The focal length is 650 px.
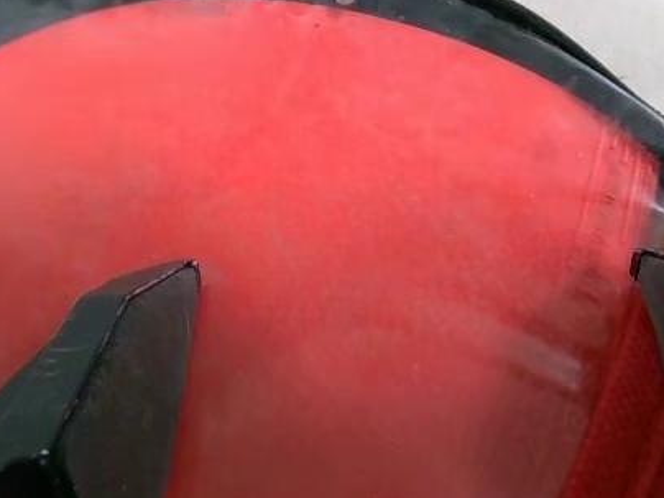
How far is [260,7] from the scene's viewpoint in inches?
5.30

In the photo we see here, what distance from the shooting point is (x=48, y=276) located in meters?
0.111

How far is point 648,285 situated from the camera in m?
0.101

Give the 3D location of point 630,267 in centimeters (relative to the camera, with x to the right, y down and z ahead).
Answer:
(5.0, 0.3, 10.8)

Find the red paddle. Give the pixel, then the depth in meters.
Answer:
(318,286), 0.111 meters

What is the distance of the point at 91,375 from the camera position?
0.224ft

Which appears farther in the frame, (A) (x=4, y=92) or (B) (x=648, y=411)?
(A) (x=4, y=92)

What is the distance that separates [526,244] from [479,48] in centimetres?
4.2

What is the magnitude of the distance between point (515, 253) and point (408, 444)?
38 millimetres

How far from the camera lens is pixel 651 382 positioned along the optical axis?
9.7 centimetres

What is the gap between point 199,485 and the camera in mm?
97

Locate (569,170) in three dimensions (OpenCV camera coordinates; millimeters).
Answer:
(44, -15, 118)

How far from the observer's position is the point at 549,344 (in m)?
0.107

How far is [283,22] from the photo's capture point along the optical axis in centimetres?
13.3

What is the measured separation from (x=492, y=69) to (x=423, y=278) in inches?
1.81
